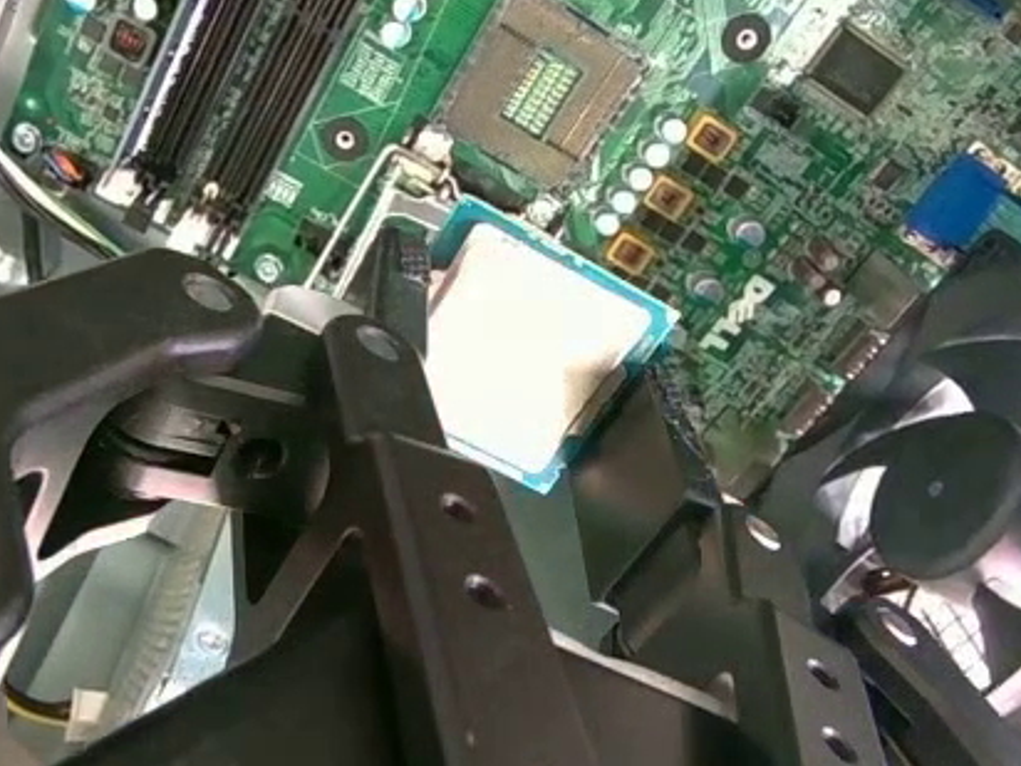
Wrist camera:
will need to grip the motherboard socket at pixel 541,73, how wide is it
Options: 0.152 m | 0.079 m | 0.041 m
Answer: 0.041 m
Tell me how far into the scene the cpu at pixel 541,343 sits, measured from the camera.
Options: 0.148 m | 0.214 m
Answer: 0.148 m
Say the depth of the black fan at pixel 977,479.
Options: 0.190 m | 0.364 m
Answer: 0.190 m
